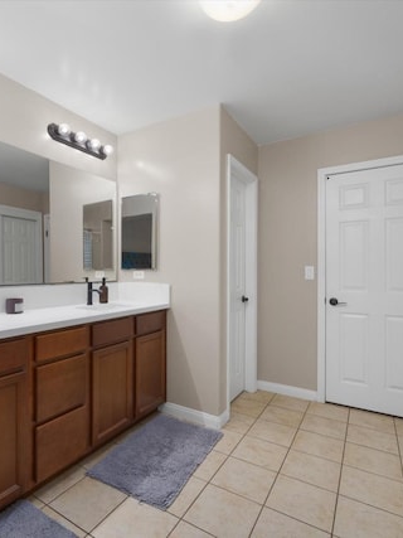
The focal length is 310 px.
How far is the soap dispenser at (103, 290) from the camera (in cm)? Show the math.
Endpoints: (103, 277), (103, 303)
Real size ≈ 21.4 cm
Size in the image = 303 − 277 = 26 px
Distance from the camera = focal length × real size / size in the image = 310 × 21.4 / 26 = 255.2 cm
